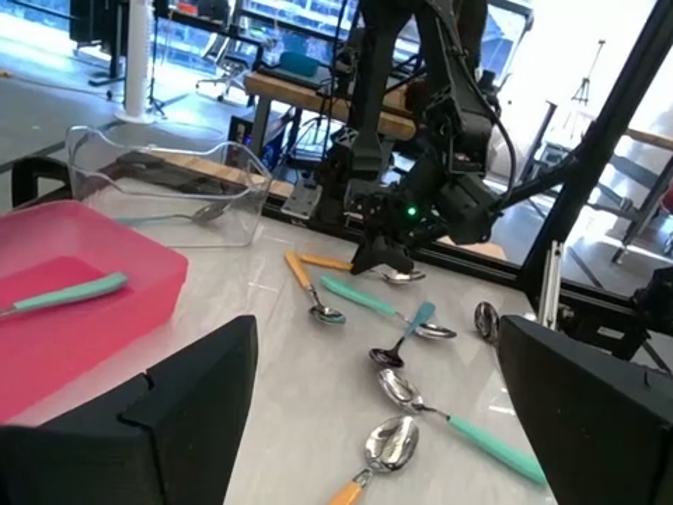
Quick one: depth of the point at 592,411? 7.2 cm
Estimate depth: the point at 21,72. 360.7 cm
Depth of the point at 382,24 from the viewer? 62.2 cm
